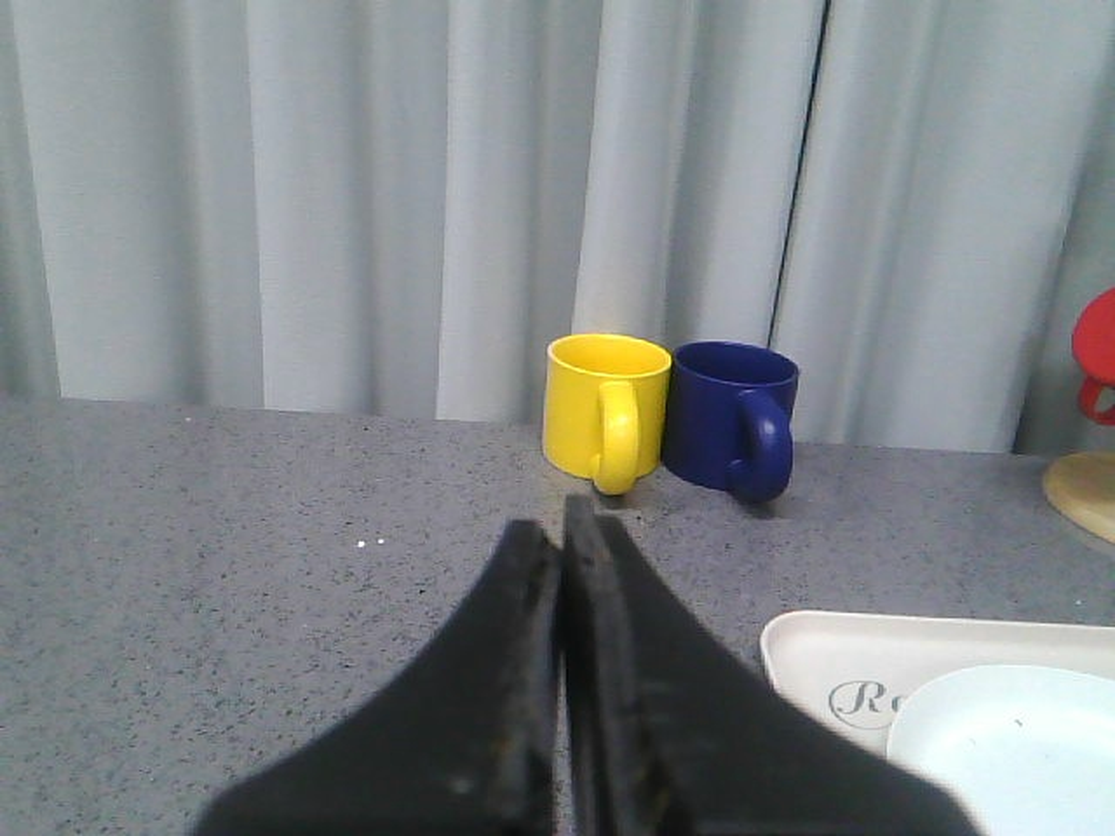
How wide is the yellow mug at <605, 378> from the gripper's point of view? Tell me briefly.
About 8.5 cm, judging by the image.
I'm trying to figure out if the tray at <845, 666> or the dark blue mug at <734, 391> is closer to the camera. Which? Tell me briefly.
The tray, by the look of it.
